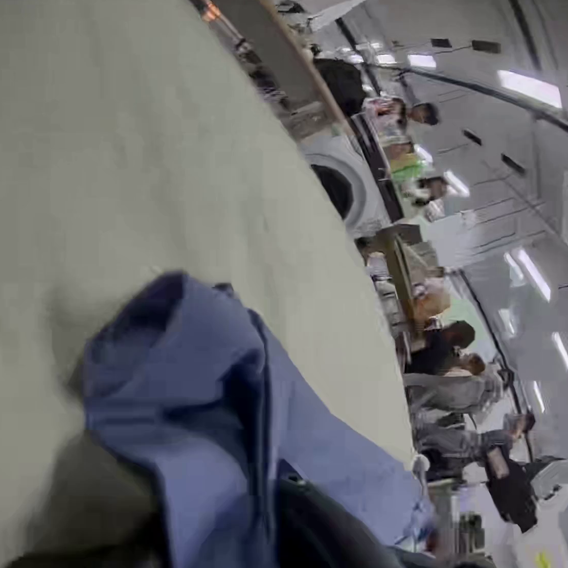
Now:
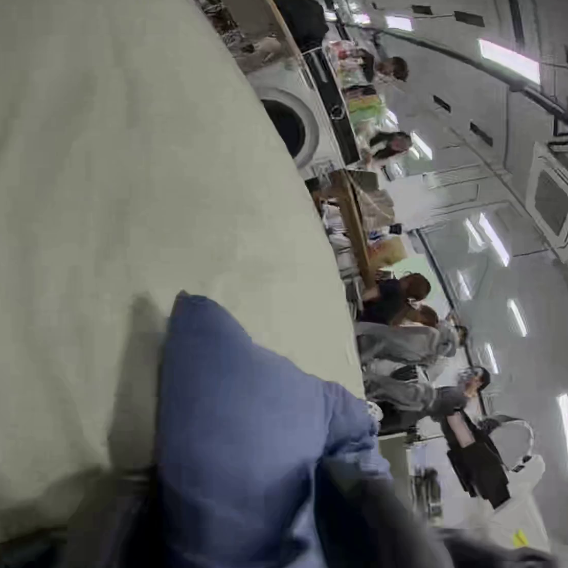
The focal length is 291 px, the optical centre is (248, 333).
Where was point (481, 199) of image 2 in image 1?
[519, 232]
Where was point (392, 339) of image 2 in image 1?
[439, 388]
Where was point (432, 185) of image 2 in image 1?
[471, 223]
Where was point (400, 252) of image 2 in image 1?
[445, 301]
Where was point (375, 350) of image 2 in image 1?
[422, 400]
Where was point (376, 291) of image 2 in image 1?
[423, 342]
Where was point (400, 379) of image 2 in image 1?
[447, 426]
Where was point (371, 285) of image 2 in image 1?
[418, 336]
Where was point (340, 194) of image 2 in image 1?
[386, 248]
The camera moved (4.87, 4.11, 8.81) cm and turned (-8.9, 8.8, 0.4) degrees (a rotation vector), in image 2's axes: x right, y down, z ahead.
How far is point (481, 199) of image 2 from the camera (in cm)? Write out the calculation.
Same point in image 1: (519, 232)
Lens distortion: too large to triangulate
Depth ~ 503.5 cm
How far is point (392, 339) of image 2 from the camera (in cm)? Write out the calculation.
Same point in image 1: (439, 388)
Lens distortion: too large to triangulate
Depth ~ 154.3 cm
